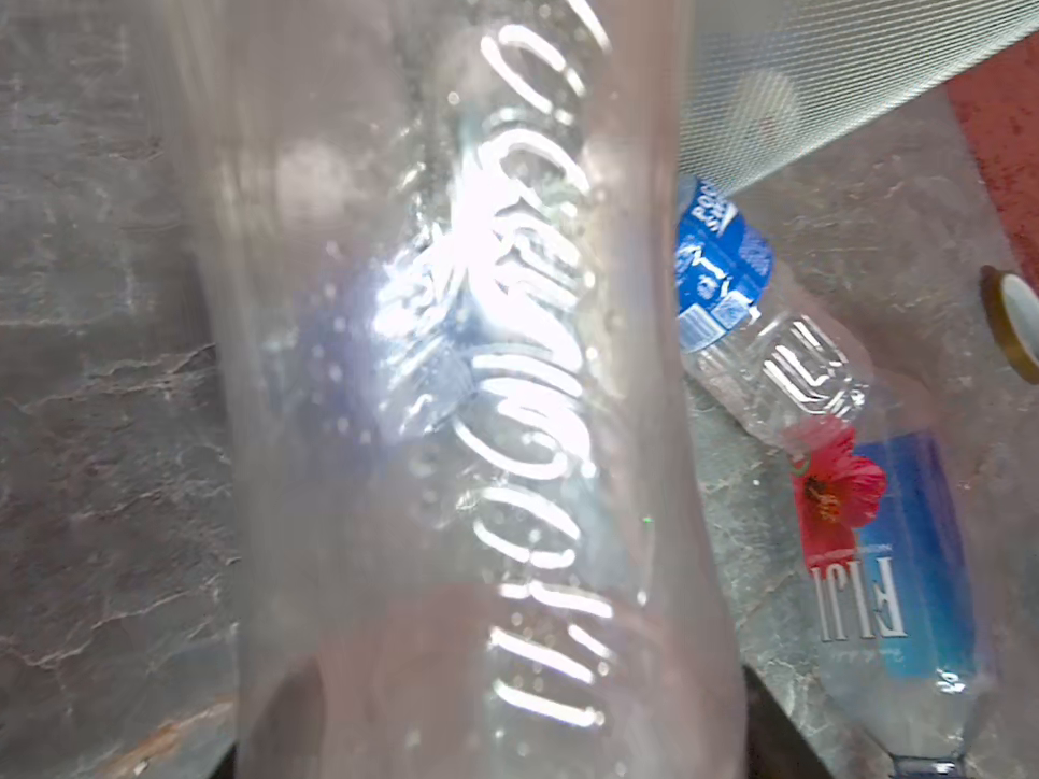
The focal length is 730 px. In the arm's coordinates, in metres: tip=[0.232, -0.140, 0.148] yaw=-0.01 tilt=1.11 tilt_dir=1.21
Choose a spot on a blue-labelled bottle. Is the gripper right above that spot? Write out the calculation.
Blue-labelled bottle: pixel (772, 355)
Going straight down, the gripper lands at: (216, 738)
Offset right in the picture: about 0.192 m
Offset up in the picture: about 0.132 m
Picture right, in the arm's axes = (cos(yaw), sin(yaw)) = (cos(-0.01), sin(-0.01)) = (1.000, -0.010)
Picture up, in the arm's axes = (-sin(yaw), cos(yaw)) = (0.010, 1.000)
Move = offset right * picture right + offset up * picture up = 0.192 * (1.000, -0.010) + 0.132 * (0.010, 1.000) = (0.193, 0.130) m
Goal = tip + move = (0.232, -0.140) + (0.193, 0.130) = (0.425, -0.010) m
Length of the move = sqrt(0.193^2 + 0.130^2) = 0.233 m
Lined up (within 0.02 m)? 0.233 >= 0.02, so no
